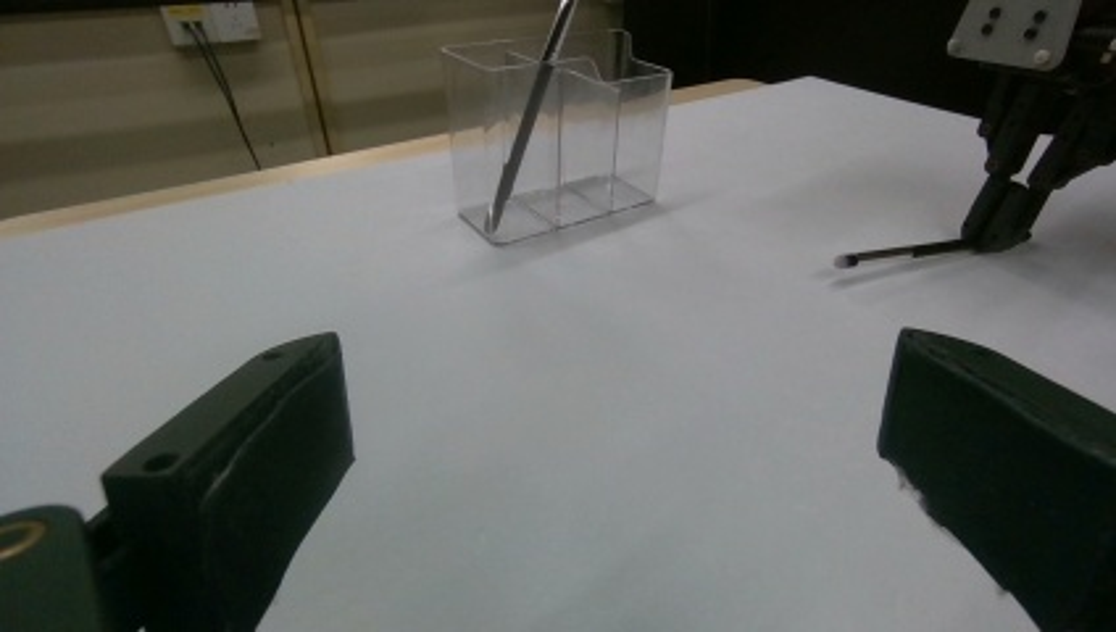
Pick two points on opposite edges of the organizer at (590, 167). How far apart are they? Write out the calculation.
True span ≈ 13.0 cm
Edges: (454, 147), (663, 126)
Span in the image = √((663 - 454)² + (147 - 126)²) = 210 px
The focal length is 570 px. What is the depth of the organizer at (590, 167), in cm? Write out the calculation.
Depth = focal length × true span / span in the image = 570 × 13.0 / 210 = 35.3 cm
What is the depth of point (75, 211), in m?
0.419
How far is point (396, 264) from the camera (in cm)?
32.3
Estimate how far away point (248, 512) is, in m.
0.066
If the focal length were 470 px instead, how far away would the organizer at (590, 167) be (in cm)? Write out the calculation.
Depth = focal length × true span / span in the image = 470 × 13.0 / 210 = 29.1 cm
